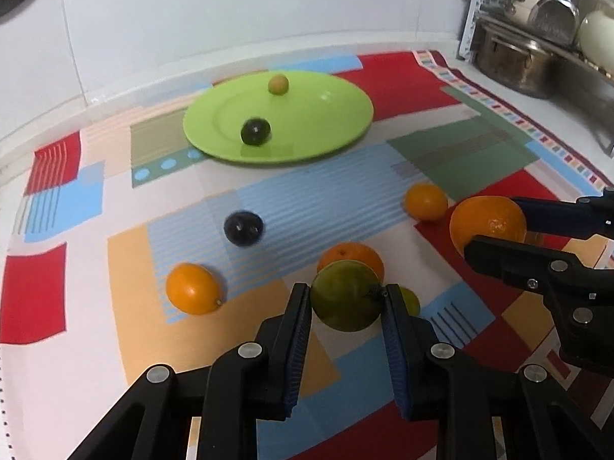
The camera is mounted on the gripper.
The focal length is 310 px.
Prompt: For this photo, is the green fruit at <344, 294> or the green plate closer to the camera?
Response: Of the green fruit at <344, 294> and the green plate, the shallower in depth is the green fruit.

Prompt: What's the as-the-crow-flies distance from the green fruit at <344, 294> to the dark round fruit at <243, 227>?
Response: distance from the green fruit at <344, 294> to the dark round fruit at <243, 227> is roughly 124 mm

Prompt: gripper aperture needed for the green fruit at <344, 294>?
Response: Width-wise, the green fruit at <344, 294> comes in at 26 mm.

